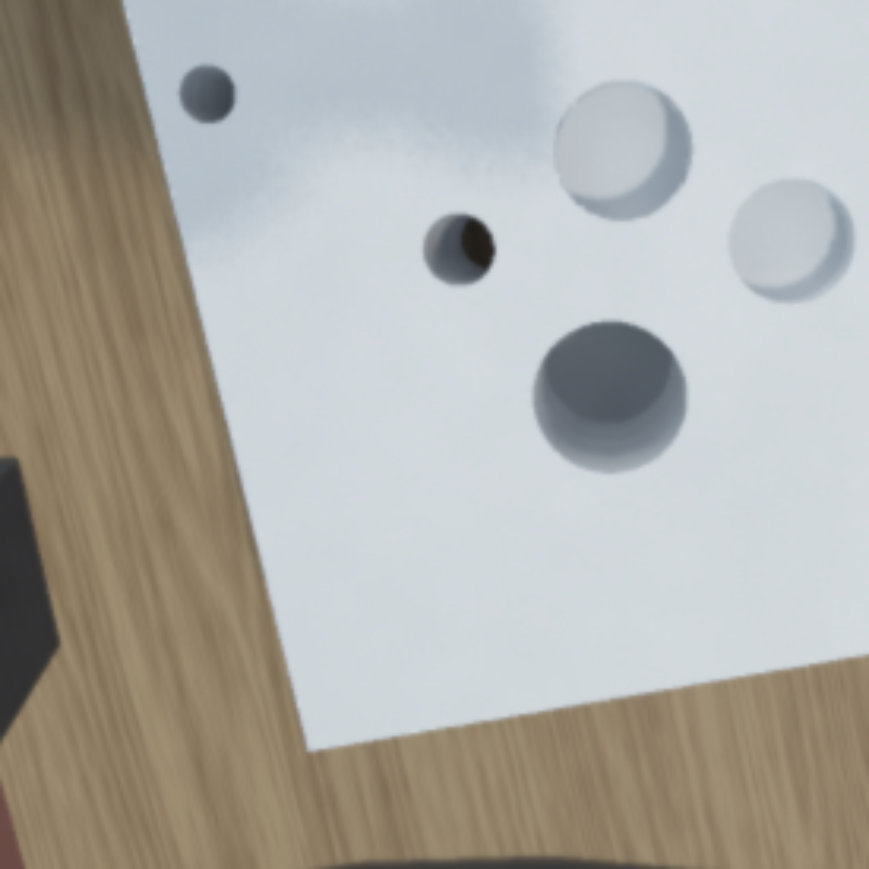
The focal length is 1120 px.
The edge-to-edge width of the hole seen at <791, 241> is 2.2 cm.
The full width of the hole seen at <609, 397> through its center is 2.8 cm.
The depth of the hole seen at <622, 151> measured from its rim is 1.0 cm.
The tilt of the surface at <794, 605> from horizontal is 0 deg.
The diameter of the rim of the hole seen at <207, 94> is 1.0 cm.
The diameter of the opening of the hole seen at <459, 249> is 1.3 cm.
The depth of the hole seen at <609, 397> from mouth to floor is 4.7 cm.
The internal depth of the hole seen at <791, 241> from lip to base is 0.7 cm.
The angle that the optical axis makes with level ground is 75 deg.
